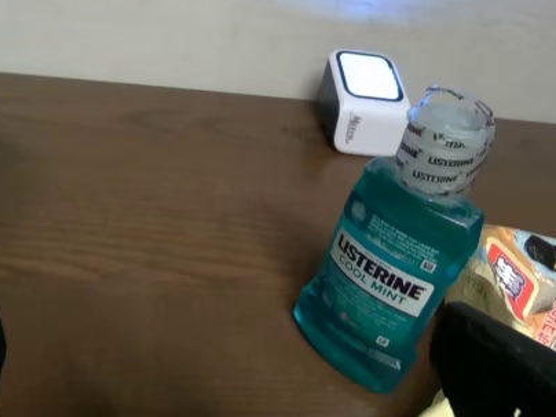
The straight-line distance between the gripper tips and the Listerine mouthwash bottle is 15.7 cm.
